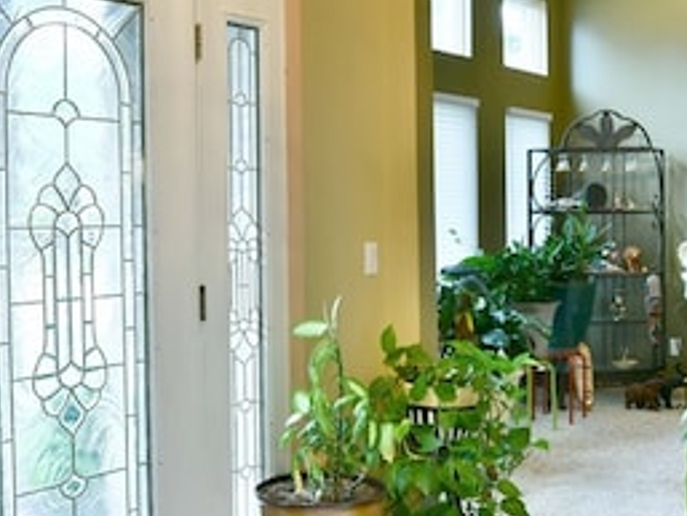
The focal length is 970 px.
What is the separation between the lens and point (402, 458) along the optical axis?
9.75 feet

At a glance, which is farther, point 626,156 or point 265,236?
point 626,156

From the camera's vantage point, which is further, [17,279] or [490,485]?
[490,485]

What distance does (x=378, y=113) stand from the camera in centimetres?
342

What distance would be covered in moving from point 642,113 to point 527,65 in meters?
0.90

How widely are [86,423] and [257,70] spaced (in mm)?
1175

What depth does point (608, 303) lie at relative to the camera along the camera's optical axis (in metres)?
6.80

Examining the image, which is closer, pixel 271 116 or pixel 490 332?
pixel 271 116

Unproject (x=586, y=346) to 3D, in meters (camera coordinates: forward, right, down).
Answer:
(6.35, 1.57, 0.57)

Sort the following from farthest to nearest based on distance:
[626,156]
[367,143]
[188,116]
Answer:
[626,156] → [367,143] → [188,116]

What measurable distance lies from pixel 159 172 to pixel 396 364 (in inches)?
42.5

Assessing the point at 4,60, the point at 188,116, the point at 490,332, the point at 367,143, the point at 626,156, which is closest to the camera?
the point at 4,60

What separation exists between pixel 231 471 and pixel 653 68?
5.31 m

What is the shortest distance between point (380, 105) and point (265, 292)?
87cm

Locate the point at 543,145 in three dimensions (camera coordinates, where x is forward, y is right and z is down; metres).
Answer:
(7.32, 1.51, -0.85)

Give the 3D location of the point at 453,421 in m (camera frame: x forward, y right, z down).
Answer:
(3.05, 0.34, 0.51)

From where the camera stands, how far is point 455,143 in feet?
21.0

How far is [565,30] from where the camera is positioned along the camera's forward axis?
24.3 ft

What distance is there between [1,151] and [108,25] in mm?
469

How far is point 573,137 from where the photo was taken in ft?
23.4

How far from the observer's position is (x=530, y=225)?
699 cm

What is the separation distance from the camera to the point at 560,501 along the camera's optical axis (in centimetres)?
433

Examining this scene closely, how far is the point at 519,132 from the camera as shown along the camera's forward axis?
7063mm
